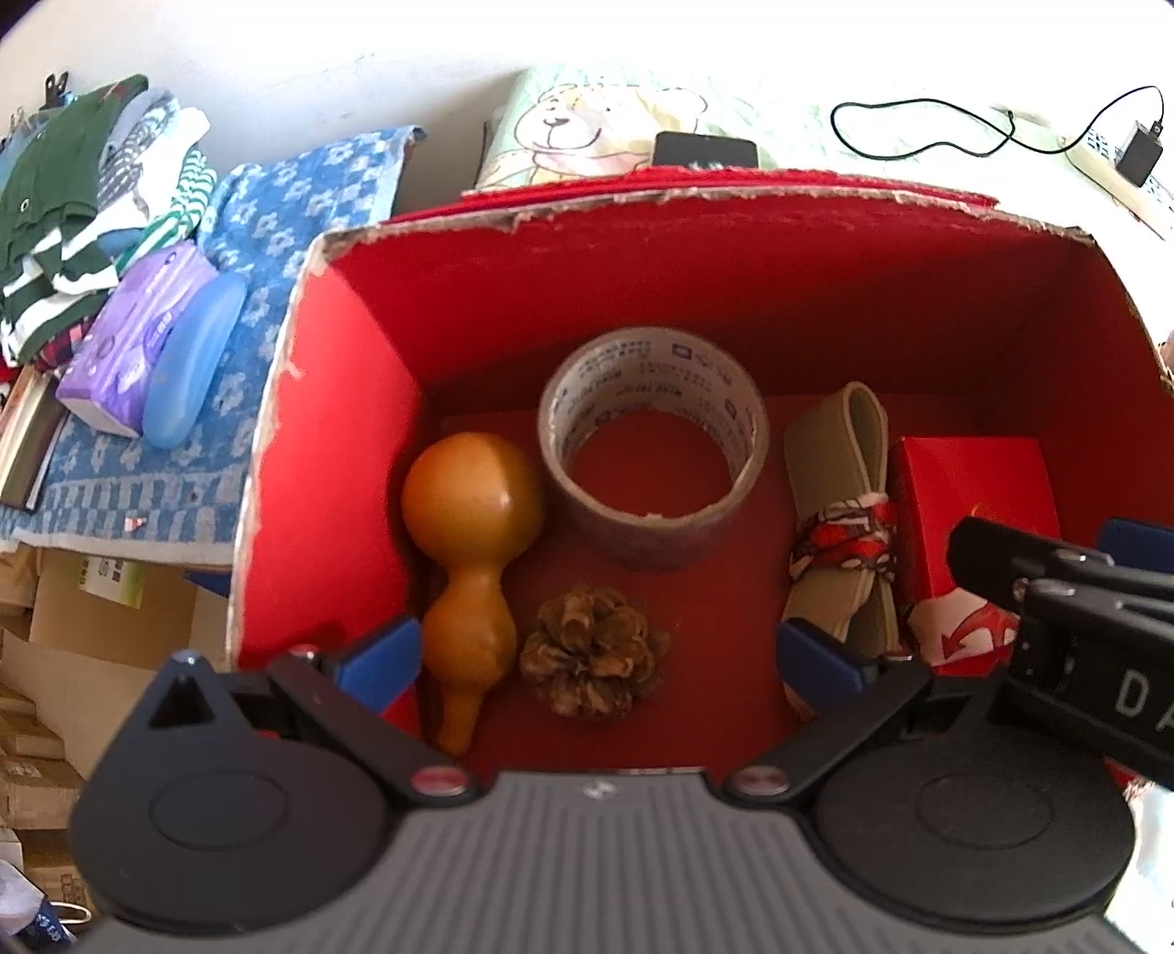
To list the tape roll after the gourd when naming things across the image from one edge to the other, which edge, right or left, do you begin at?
left
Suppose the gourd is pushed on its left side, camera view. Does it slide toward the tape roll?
yes
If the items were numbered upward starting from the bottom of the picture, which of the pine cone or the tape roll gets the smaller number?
the pine cone
